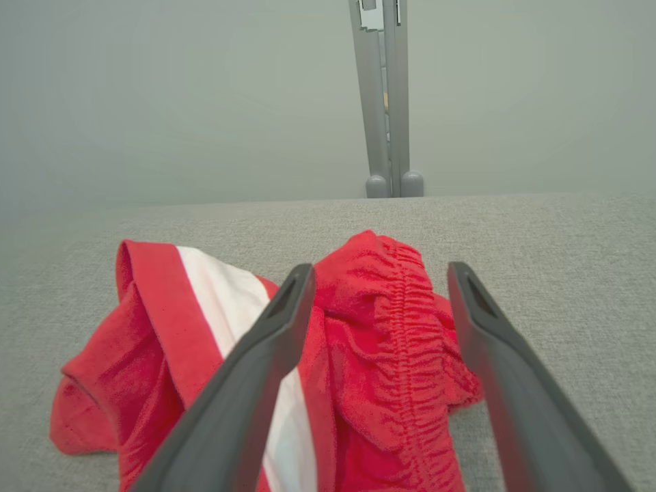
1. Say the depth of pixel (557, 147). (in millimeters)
Approximately 504 mm.
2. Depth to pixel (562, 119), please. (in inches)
Maybe 18.7 in.
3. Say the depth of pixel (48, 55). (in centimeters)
About 57.7 cm.
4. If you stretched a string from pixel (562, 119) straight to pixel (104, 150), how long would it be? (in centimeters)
I get 80.6 cm.
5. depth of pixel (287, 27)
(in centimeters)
48.1 cm.
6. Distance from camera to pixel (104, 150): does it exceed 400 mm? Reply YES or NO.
YES
